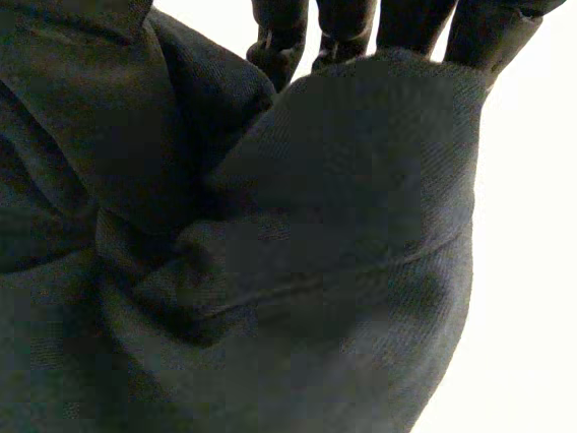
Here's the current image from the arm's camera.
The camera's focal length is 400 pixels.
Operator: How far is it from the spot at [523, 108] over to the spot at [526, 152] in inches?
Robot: 2.9 inches.
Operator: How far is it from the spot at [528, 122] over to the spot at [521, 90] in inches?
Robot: 2.1 inches.
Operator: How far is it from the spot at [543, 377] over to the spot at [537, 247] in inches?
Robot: 6.0 inches.
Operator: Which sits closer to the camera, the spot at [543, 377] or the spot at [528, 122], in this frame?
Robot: The spot at [543, 377].
